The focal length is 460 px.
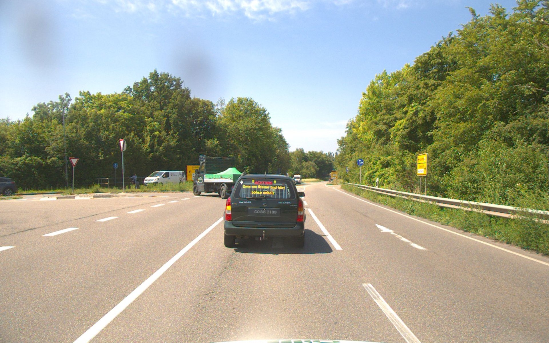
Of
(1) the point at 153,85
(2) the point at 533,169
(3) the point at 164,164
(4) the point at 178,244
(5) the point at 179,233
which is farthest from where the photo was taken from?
(1) the point at 153,85

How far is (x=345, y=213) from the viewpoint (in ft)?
57.5

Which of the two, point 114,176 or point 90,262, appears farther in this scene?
point 114,176

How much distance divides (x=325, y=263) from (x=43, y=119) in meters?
50.2

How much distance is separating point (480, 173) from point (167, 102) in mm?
59317

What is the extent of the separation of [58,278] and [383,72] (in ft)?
165

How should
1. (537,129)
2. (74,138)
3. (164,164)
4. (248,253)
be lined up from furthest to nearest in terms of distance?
(164,164) > (74,138) > (537,129) > (248,253)

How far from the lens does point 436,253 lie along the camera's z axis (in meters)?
8.97

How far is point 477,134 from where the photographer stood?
1926 centimetres

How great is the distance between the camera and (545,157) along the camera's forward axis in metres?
15.1

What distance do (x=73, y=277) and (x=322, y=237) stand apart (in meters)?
5.89

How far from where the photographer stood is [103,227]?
39.3 ft

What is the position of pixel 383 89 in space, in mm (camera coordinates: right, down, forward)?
(10941, -7965, 48316)

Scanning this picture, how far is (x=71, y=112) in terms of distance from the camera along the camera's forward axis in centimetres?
5001

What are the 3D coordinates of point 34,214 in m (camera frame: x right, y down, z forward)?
(-8.53, 1.51, 16.07)

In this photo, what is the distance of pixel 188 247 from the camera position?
9.19 m

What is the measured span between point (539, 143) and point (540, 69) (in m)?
3.58

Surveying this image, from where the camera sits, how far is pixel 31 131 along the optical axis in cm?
4588

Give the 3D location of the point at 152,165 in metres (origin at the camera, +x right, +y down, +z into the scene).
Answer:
(-15.61, -0.41, 56.94)

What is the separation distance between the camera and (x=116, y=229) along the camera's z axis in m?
11.7

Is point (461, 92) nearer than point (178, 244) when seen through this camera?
No

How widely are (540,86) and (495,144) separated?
5645 mm

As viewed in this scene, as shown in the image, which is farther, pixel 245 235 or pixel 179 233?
pixel 179 233
